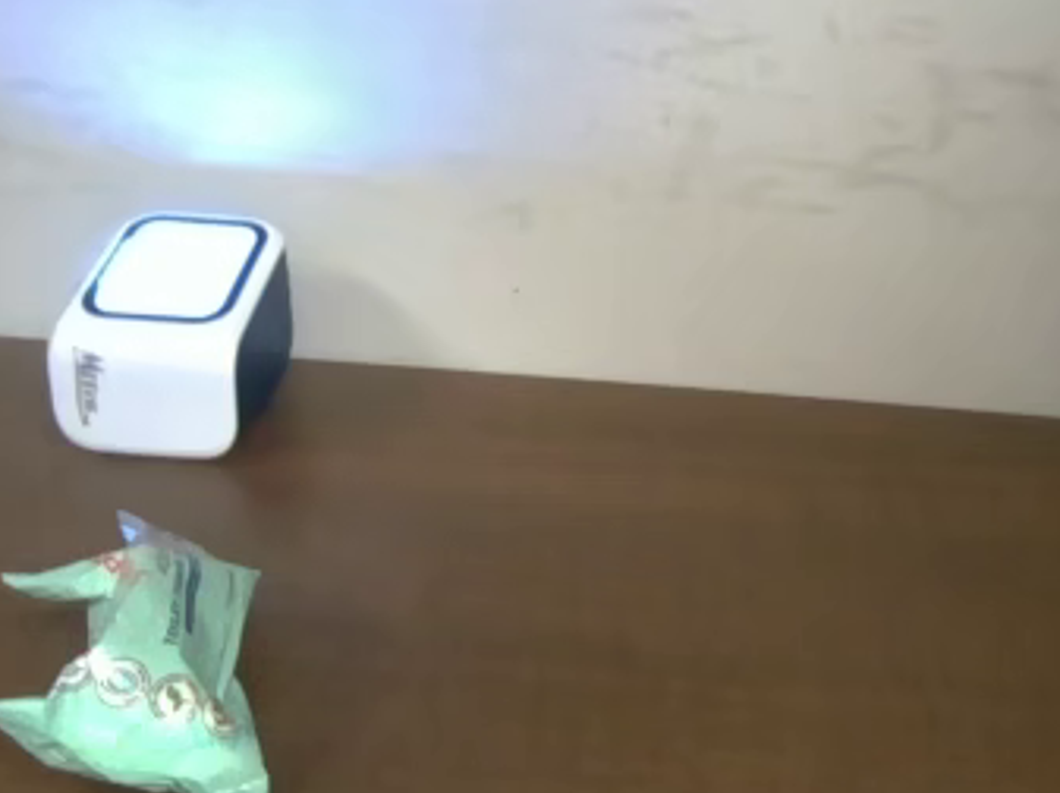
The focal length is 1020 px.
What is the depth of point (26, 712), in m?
0.304
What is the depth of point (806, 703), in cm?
37.8
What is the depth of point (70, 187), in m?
0.583
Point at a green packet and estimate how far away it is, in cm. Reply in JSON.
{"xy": [136, 725], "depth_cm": 29.7}
